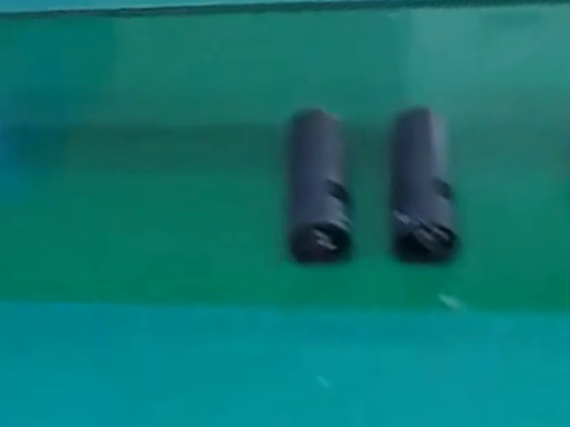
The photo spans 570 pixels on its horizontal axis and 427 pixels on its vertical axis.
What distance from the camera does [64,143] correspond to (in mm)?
1253

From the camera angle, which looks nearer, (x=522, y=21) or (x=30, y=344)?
(x=30, y=344)

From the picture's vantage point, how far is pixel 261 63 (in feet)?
3.678

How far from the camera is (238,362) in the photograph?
2.130ft

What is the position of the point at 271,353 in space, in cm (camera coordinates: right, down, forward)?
(-1.1, 11.9, 64.3)

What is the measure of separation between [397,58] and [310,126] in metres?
0.342

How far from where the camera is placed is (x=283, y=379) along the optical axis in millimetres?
650

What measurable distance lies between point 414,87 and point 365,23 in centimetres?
13.2

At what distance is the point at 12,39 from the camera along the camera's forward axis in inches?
42.10

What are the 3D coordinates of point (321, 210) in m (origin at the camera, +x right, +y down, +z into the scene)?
(0.031, -0.002, 0.653)

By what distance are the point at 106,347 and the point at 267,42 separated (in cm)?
57.9

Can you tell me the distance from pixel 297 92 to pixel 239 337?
59.3cm

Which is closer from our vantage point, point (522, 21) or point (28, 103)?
point (522, 21)

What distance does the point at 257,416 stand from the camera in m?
0.659

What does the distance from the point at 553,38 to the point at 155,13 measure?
54.4 cm

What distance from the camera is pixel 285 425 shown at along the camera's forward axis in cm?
66.1

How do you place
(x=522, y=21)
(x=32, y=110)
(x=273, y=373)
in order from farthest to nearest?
(x=32, y=110) > (x=522, y=21) > (x=273, y=373)

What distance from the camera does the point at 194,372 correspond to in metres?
0.657

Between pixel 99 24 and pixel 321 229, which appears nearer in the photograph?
pixel 321 229

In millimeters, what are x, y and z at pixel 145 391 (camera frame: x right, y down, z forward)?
(-122, 155, 659)

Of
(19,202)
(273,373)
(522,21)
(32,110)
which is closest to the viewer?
(273,373)

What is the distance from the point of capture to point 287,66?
1.125m

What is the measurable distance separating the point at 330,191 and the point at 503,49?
0.501 m
